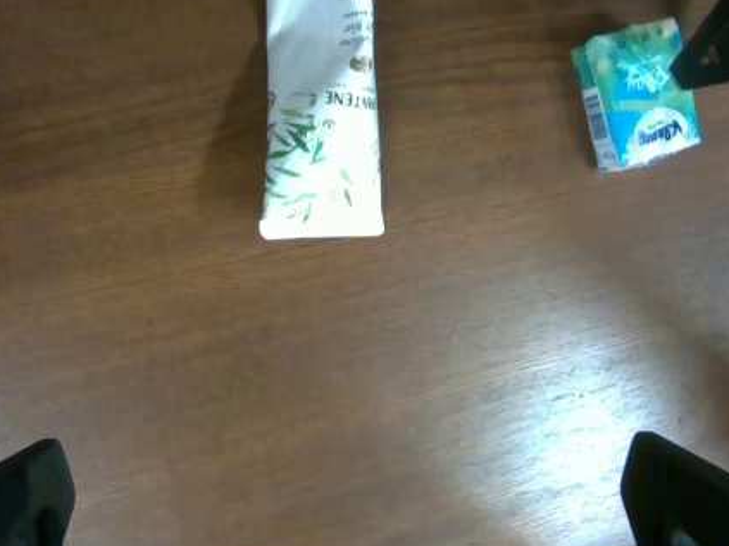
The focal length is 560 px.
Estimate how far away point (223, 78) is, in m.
0.289
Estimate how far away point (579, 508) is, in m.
0.364
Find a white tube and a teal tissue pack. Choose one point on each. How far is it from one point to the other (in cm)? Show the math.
White tube: at (324, 131), depth ≈ 26.3 cm
Teal tissue pack: at (643, 116), depth ≈ 31.0 cm
Gap across the image ≈ 17.7 cm
Depth gap = 31.0 − 26.3 = 4.7 cm
Distance = √(gap across the image² + depth gap²) = √(17.7² + 4.7²) = 18.3 cm
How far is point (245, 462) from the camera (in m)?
0.312
